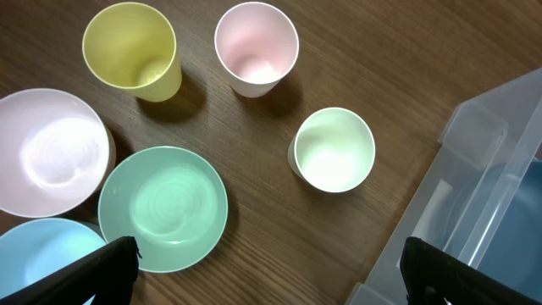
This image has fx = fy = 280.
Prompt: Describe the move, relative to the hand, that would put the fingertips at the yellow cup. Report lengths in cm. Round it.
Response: 14 centimetres to the left, 6 centimetres up and 22 centimetres forward

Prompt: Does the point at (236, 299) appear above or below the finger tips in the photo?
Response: below

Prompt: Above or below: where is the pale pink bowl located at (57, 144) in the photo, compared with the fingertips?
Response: above

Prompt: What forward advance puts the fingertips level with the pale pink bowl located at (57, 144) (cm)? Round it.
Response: 20 centimetres

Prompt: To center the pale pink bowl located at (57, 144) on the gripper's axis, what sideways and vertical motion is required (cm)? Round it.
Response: 23 centimetres to the left and 5 centimetres down

